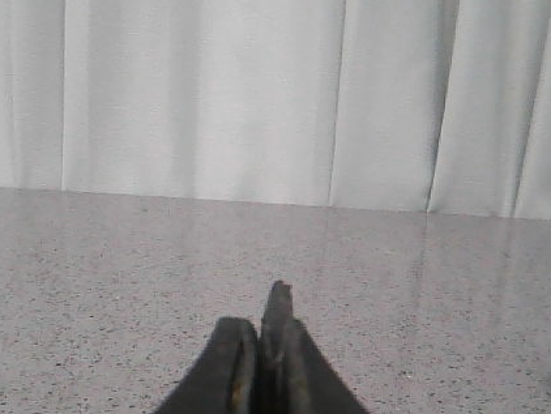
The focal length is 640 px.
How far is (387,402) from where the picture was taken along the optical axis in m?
0.338

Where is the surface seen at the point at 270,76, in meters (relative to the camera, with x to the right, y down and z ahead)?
(-0.005, -0.148, 0.729)

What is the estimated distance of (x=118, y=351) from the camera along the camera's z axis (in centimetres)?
37.5

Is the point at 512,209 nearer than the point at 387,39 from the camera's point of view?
No

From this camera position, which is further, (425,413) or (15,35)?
(15,35)

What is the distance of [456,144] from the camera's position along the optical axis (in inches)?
29.42

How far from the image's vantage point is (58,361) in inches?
14.20

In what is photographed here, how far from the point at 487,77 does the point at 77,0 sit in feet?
1.516

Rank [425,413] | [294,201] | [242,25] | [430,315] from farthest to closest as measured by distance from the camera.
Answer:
[294,201], [242,25], [430,315], [425,413]

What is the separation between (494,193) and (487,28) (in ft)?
0.623

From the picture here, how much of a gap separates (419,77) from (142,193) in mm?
350

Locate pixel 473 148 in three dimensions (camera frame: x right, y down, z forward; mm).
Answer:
(229, -68, 749)

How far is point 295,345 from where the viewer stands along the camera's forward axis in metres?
0.107

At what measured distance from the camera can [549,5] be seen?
711mm

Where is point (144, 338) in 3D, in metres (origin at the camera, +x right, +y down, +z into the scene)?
(-0.081, 0.082, 0.395)

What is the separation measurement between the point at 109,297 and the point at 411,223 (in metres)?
0.376

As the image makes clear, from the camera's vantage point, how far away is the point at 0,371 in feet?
1.133

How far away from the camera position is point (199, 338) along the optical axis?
0.399 meters

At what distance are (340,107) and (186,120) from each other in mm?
179

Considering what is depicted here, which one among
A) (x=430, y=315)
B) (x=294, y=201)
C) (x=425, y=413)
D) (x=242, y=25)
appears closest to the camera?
(x=425, y=413)

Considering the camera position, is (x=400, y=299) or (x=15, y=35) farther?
(x=15, y=35)

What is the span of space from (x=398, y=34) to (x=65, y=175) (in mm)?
418

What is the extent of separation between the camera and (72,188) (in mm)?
767
